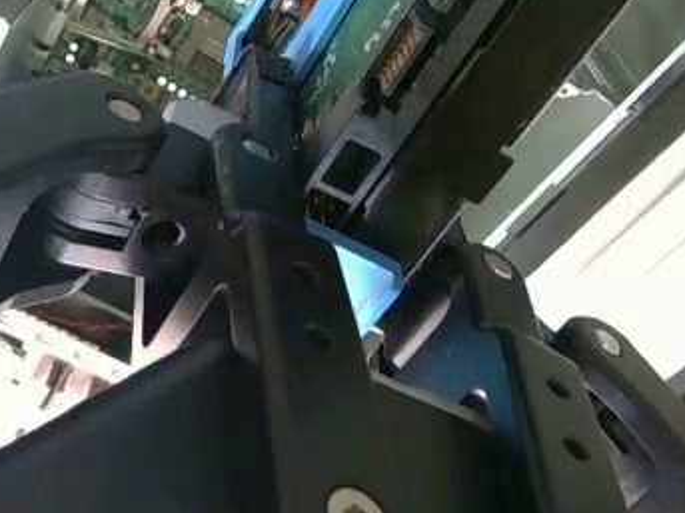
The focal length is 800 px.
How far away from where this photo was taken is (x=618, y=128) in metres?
0.338

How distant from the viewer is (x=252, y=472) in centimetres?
7.0

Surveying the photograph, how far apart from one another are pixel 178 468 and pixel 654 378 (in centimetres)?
7.7

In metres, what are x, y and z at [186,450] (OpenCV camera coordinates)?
(-0.014, 0.017, 0.072)

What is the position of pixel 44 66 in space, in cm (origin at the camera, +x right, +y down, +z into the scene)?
(-18.8, -12.0, 47.9)

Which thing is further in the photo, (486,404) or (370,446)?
(486,404)

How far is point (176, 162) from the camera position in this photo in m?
0.113

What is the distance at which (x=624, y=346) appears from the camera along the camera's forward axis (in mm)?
125

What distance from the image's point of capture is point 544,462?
0.085 metres

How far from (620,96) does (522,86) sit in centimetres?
26.1

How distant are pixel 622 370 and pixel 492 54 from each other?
0.048m

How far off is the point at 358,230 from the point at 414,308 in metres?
0.016

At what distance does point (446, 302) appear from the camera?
125 millimetres

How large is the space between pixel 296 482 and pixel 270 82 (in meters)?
0.088

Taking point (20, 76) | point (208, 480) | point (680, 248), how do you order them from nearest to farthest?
point (208, 480) < point (20, 76) < point (680, 248)

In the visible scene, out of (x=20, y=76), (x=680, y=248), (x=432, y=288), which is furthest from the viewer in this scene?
(x=680, y=248)

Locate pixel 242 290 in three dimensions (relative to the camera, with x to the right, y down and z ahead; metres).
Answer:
(-0.011, 0.004, 0.086)

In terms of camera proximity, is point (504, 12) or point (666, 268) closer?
point (504, 12)

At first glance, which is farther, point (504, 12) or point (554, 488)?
point (504, 12)

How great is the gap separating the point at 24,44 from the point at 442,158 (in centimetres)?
37.3

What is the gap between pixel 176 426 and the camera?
0.242 feet

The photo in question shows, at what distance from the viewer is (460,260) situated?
0.416ft

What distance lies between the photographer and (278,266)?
8.9 centimetres
